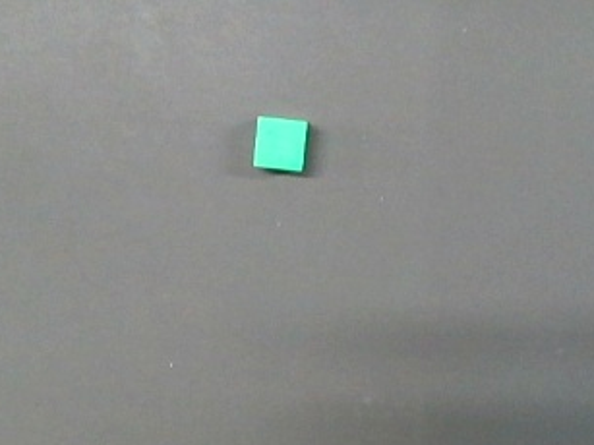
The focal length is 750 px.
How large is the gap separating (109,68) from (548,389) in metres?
0.42

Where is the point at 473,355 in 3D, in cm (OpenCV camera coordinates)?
(14.0, 10.5, 58.7)

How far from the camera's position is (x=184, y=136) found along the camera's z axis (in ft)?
1.88

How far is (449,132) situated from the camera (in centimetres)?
56.7

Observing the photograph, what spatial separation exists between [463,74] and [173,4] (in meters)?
0.22

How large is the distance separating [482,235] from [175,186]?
0.782 feet

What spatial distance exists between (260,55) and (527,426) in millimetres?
359

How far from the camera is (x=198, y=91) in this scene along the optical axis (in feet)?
1.87

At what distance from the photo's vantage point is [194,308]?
59.0 centimetres

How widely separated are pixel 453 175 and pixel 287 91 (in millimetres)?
140

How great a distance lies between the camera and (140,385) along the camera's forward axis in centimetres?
60.0

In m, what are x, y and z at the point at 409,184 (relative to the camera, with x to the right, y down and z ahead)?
(0.085, -0.028, 0.573)

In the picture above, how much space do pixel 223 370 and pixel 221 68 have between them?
234mm

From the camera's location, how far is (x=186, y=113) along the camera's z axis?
572 mm

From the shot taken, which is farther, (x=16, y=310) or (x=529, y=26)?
(x=16, y=310)

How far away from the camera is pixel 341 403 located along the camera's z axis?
596mm

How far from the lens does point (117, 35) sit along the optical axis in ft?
1.86

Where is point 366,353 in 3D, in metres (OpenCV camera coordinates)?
(0.055, 0.104, 0.590)

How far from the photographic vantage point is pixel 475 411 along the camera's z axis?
59.3 centimetres
